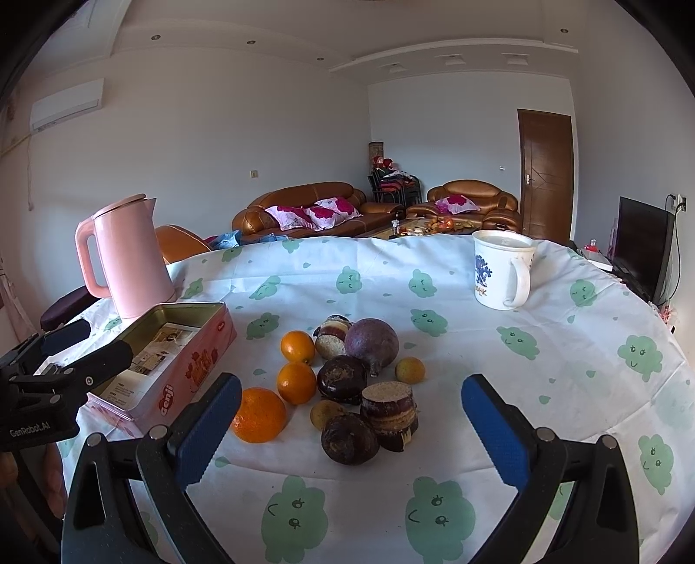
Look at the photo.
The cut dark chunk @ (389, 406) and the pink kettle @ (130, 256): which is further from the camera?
The pink kettle.

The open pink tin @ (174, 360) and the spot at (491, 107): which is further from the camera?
The spot at (491, 107).

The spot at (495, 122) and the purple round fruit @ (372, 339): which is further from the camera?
The spot at (495, 122).

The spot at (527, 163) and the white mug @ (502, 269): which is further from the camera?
The spot at (527, 163).

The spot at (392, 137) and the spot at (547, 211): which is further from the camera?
The spot at (392, 137).

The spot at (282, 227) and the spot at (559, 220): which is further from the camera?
The spot at (559, 220).

